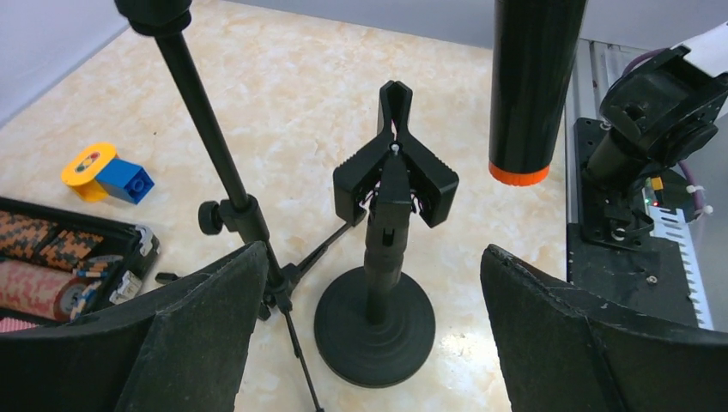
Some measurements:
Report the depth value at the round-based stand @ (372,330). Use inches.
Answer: 12.7 in
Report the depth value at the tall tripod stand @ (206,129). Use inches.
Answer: 6.8 in
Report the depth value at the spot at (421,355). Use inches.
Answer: 12.5 in
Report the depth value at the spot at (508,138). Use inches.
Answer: 7.3 in
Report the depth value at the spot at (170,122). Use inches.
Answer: 19.2 in
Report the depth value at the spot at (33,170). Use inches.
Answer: 17.1 in
